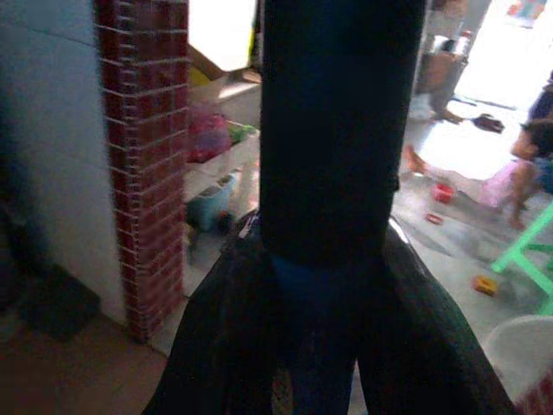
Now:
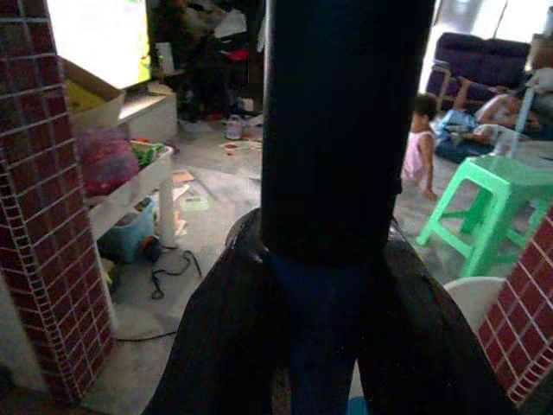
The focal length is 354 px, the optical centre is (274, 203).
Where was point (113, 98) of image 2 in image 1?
[217, 79]
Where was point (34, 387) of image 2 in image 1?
[115, 318]
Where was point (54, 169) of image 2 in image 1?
[169, 132]
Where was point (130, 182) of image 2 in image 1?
[221, 156]
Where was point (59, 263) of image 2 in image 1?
[156, 214]
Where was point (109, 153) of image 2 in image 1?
[209, 126]
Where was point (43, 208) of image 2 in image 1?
[154, 163]
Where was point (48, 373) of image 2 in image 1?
[130, 308]
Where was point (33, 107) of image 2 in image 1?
[164, 75]
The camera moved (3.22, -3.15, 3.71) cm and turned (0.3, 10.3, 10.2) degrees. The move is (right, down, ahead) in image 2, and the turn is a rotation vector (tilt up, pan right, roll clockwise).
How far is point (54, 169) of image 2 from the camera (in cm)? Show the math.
Match in image 1: (169, 132)
Lens distortion: small
Without the rotation = (169, 132) rotated by (-0.3, -10.3, -10.2) degrees = (83, 156)
Shift in x = 83 - 54 = 29 px
Pixels from centre = 83 - 274 = -191 px
Depth = (focal length * move right - pixels from centre * move ahead) / shift = (354 * 3.22 - (-191) * 3.71) / 29 = (1139.88 - (-708.61)) / 29 = 1848.49 / 29 = 63.7 cm
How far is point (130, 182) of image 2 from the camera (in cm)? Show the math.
Match in image 1: (221, 156)
Lens distortion: small
Without the rotation = (221, 156) rotated by (-0.3, -10.3, -10.2) degrees = (146, 172)
Shift in x = 146 - 130 = 16 px
Pixels from centre = 146 - 274 = -128 px
Depth = (focal length * move right - pixels from centre * move ahead) / shift = (354 * 3.22 - (-128) * 3.71) / 16 = (1139.88 - (-474.88)) / 16 = 1614.76 / 16 = 100.9 cm
